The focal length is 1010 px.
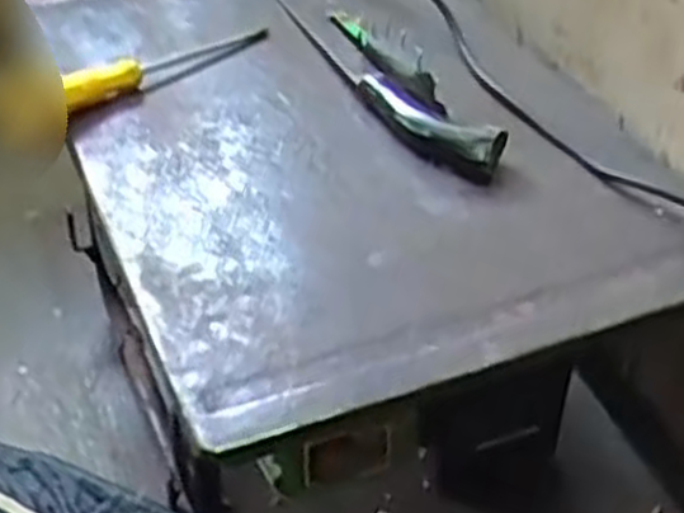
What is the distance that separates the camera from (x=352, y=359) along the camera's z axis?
475 millimetres

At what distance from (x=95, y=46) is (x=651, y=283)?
418mm

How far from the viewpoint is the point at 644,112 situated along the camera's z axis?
23.78 inches

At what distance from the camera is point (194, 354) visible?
48.1 cm

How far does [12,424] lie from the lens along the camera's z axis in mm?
757

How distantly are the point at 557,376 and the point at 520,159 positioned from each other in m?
0.15

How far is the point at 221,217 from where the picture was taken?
1.854 ft

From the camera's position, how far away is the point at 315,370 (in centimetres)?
47.1

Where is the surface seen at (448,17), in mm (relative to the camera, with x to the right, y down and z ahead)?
(76, -171, 715)

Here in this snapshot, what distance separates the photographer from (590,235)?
0.54 metres

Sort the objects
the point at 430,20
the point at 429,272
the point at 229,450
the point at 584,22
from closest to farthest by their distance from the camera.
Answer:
1. the point at 229,450
2. the point at 429,272
3. the point at 584,22
4. the point at 430,20

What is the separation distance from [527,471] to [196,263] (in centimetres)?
30.0

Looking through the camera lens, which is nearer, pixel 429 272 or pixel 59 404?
pixel 429 272

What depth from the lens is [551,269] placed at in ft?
1.71

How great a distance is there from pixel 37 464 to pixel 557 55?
1.452 feet

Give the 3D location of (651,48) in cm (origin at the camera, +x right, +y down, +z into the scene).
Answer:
(18.7, -12.5, 60.1)

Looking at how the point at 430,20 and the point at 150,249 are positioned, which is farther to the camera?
the point at 430,20

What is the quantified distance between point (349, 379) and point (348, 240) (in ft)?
0.33

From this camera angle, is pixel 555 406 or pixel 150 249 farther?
pixel 555 406

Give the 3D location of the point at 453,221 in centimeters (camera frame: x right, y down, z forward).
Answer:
(6.3, -2.0, 56.6)

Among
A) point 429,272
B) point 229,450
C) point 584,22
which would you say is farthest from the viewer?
point 584,22

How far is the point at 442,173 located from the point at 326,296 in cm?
12.4

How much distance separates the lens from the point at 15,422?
75.8 centimetres
